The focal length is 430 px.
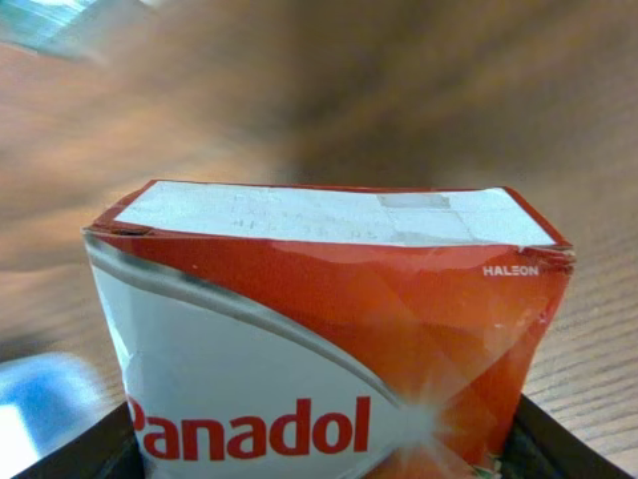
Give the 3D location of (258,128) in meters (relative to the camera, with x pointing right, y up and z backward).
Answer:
(-0.021, 0.039, -0.153)

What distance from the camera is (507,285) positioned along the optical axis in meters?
0.058

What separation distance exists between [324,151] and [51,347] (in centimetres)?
14.6

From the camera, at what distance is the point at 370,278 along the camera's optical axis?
57 mm

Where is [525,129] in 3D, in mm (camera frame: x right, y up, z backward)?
(69, 37, -142)

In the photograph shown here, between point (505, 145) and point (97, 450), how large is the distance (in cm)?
14.0

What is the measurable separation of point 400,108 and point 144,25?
0.305ft

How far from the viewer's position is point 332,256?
0.188 ft

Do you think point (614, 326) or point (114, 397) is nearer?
point (614, 326)

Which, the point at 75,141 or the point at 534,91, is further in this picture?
the point at 75,141

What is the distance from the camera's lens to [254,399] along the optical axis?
61mm

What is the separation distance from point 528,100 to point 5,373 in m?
0.240

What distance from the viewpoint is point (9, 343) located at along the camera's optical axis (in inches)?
7.53

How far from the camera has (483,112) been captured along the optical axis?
0.142 meters

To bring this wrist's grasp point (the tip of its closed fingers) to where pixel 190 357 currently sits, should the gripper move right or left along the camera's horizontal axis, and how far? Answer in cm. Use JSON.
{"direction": "left", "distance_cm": 2.0}

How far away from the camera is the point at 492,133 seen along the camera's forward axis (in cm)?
14.3

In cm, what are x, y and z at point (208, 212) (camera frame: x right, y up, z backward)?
(-1.7, 0.4, -6.6)

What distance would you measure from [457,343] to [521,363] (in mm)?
11

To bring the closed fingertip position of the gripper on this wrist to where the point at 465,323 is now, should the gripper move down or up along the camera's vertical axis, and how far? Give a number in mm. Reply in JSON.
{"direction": "up", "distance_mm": 23}

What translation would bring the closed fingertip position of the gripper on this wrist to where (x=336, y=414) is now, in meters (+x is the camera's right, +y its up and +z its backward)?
(0.000, 0.009, 0.033)

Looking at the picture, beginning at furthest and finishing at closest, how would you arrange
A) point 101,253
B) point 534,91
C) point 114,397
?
point 114,397
point 534,91
point 101,253

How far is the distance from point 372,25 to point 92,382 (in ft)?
0.604

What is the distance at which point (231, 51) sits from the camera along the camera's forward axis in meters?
0.148

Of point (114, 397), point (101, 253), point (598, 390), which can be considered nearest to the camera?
point (101, 253)

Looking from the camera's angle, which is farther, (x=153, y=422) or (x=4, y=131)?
(x=4, y=131)

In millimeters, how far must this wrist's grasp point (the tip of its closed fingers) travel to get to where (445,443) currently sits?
35

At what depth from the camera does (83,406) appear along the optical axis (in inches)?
7.57
